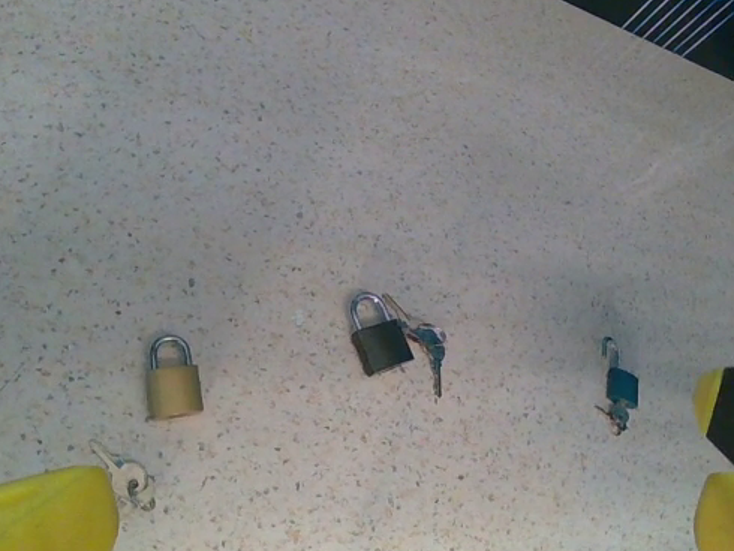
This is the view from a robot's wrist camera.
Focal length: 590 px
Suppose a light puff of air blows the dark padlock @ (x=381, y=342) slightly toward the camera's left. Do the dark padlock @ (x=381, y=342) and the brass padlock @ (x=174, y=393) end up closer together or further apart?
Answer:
closer together
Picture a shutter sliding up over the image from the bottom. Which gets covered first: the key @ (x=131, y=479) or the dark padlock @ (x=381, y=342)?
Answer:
the key
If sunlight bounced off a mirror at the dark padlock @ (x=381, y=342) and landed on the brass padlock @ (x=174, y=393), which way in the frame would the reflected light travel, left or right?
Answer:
left
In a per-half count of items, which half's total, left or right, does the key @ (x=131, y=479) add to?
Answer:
left
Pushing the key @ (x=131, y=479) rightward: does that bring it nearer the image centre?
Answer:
yes
